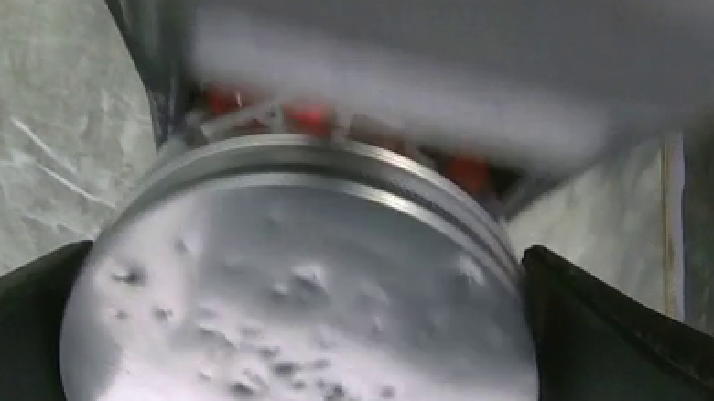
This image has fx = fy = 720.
- Are my fingertips within 80 mm of the silver lid near (299, 368)?
- yes
